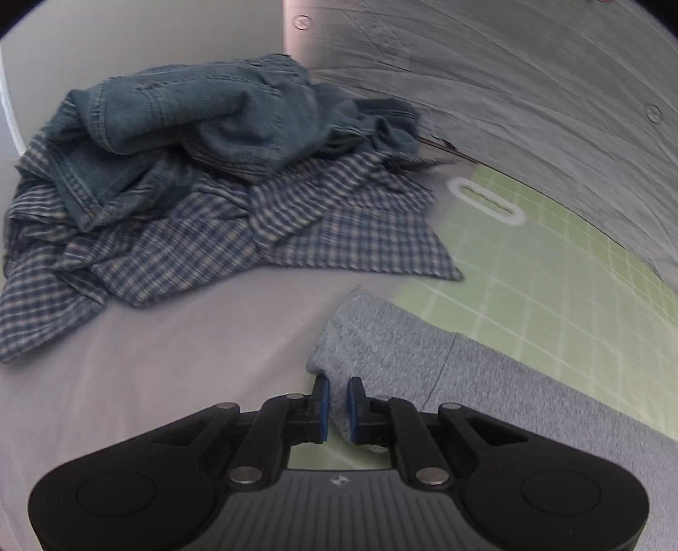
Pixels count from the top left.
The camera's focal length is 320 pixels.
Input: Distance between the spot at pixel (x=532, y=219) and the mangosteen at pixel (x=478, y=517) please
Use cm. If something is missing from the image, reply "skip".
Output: skip
Input: Give the pixel coordinates of a blue plaid shirt. If something is missing from the image, reply "skip".
Output: (x=237, y=242)
Input: What's the distance to the denim jacket at pixel (x=191, y=123) from the camera position? Use cm. If something is missing from the image, reply "skip".
Output: 19.3
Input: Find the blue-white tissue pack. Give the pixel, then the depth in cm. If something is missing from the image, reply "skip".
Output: skip
